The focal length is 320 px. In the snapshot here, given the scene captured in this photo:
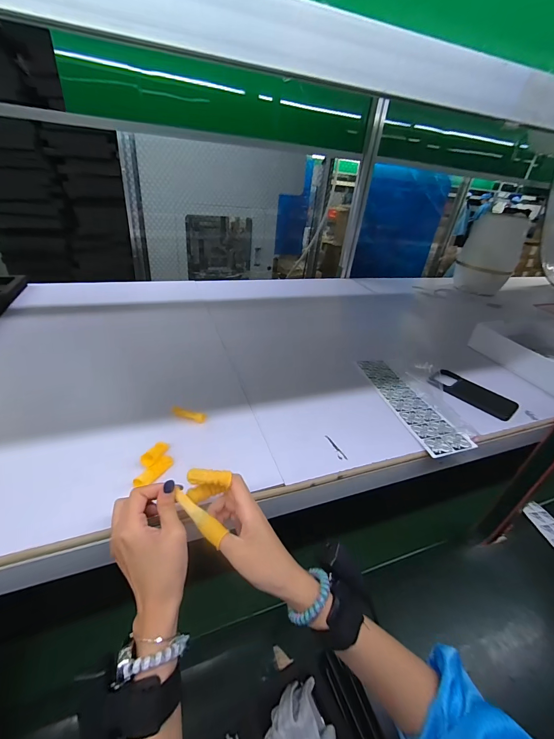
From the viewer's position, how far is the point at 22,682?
0.506 meters

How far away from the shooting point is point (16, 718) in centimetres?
48.4

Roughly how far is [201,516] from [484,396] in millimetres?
660

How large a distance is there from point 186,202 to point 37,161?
71.2 cm

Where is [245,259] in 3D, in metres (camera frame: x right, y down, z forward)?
(-0.222, -0.778, 2.232)

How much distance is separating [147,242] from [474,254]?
164.6cm

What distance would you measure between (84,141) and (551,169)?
2.330 m

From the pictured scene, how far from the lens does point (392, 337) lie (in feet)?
4.384

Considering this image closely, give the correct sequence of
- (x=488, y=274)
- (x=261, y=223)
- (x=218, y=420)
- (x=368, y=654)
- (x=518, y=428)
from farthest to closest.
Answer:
1. (x=261, y=223)
2. (x=488, y=274)
3. (x=518, y=428)
4. (x=218, y=420)
5. (x=368, y=654)

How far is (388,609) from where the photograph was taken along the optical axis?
35.02 inches

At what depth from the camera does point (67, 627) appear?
583mm

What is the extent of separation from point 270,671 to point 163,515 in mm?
509

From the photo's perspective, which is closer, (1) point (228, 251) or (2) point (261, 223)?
(2) point (261, 223)

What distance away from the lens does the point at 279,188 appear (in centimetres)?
182.8

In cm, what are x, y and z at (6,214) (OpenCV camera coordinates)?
(-137.6, -78.8, 160.1)

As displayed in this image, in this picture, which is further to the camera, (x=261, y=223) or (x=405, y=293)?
(x=261, y=223)

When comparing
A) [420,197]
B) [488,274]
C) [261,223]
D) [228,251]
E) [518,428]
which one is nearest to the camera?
[518,428]

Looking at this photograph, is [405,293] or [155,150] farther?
[155,150]

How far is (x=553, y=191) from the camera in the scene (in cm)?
150.0

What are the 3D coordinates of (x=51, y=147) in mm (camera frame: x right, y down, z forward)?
(-1109, -1091, 1549)

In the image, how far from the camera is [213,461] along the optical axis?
0.488 m

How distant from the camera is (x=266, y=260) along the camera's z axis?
6.813 ft

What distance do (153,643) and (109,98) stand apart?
1.801m
